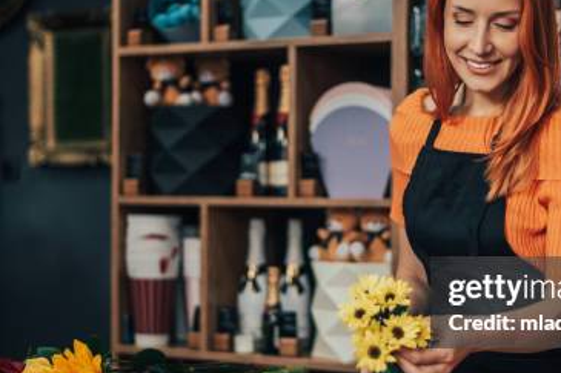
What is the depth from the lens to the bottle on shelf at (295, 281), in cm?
373.6
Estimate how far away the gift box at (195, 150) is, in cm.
383.6
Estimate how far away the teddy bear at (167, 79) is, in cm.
390.6
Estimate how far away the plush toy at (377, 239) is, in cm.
357.4
